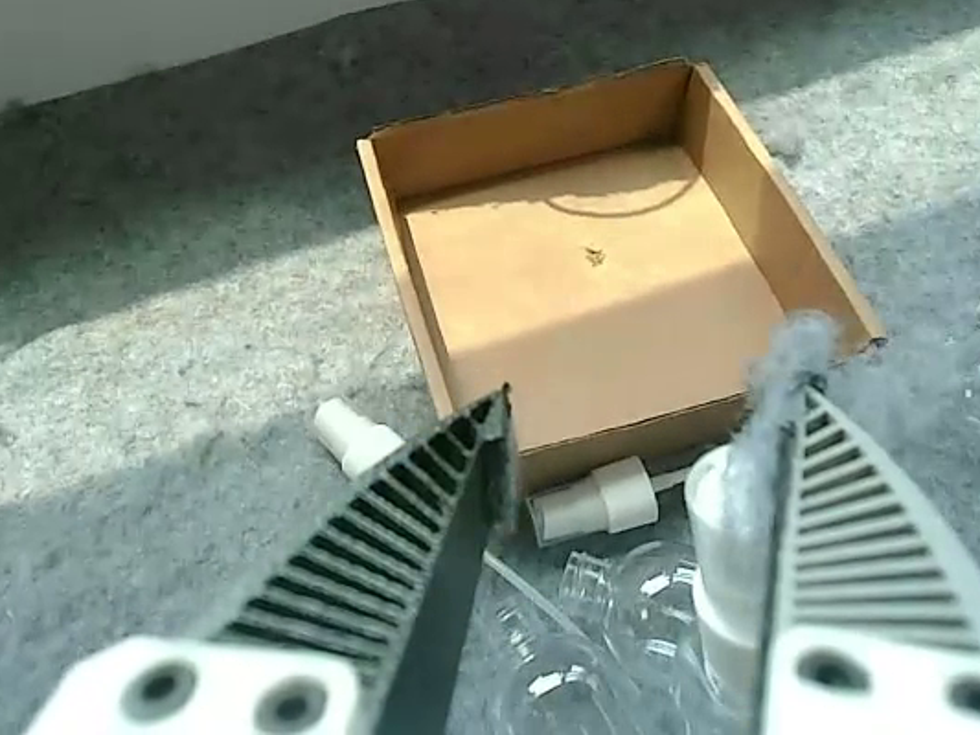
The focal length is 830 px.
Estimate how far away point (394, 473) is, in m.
0.113
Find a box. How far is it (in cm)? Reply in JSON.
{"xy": [589, 276], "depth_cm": 33.9}
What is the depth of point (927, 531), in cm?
9.1
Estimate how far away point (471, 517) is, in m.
0.115
